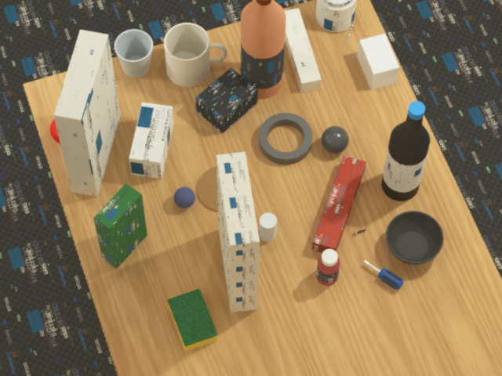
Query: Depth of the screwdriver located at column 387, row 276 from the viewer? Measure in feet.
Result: 8.9 ft
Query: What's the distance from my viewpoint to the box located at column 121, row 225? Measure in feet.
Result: 8.6 ft
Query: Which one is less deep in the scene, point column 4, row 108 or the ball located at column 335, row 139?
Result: The ball located at column 335, row 139
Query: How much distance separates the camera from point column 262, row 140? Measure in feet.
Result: 9.4 ft
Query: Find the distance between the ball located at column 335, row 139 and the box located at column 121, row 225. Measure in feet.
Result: 1.6 ft
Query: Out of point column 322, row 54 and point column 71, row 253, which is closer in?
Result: Point column 322, row 54
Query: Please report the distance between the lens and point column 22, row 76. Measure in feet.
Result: 13.3 ft
